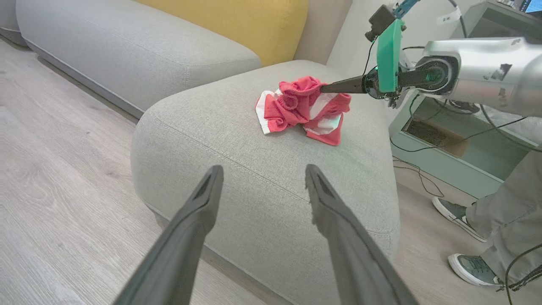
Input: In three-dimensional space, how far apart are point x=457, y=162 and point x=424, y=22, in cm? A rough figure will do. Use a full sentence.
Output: A straight line from point x=457, y=162 to point x=424, y=22 would be 85 cm long.
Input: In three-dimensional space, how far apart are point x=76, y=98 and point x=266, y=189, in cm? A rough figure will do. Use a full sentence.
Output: A straight line from point x=76, y=98 to point x=266, y=189 would be 104 cm long.
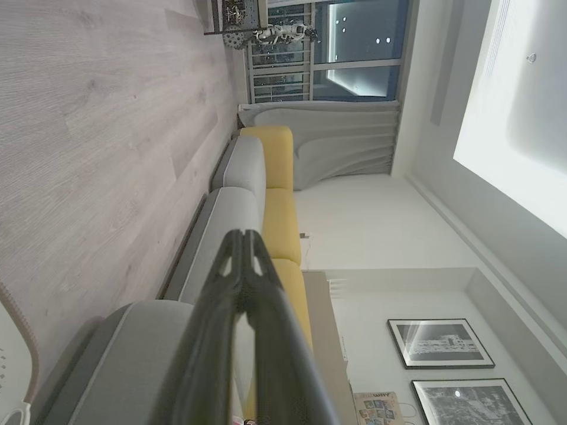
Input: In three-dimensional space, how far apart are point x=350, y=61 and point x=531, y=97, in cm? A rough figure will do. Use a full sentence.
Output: A straight line from point x=350, y=61 to point x=531, y=97 would be 187 cm long.
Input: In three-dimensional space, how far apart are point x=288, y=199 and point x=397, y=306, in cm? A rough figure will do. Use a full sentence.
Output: A straight line from point x=288, y=199 to point x=397, y=306 would be 136 cm long.
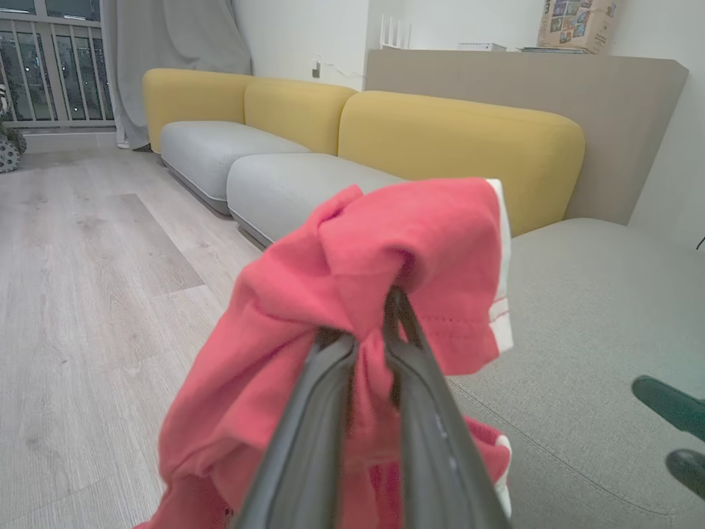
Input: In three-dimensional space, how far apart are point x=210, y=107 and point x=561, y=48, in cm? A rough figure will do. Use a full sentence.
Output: A straight line from point x=210, y=107 to point x=561, y=48 would be 220 cm long.
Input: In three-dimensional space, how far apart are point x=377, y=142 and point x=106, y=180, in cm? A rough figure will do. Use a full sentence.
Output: A straight line from point x=377, y=142 to point x=106, y=180 would be 173 cm long.
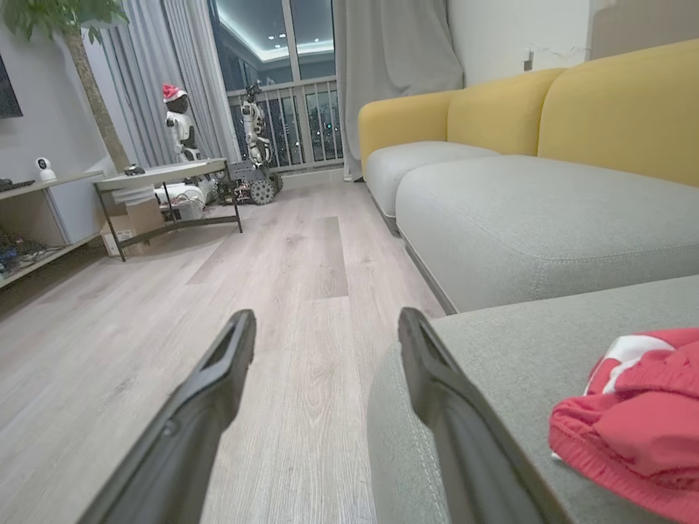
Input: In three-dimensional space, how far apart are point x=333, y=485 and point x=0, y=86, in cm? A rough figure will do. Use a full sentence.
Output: A straight line from point x=333, y=485 to point x=0, y=86 would be 253 cm long.
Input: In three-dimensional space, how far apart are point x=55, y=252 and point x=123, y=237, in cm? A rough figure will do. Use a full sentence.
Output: A straight line from point x=55, y=252 to point x=123, y=237 would be 35 cm long.
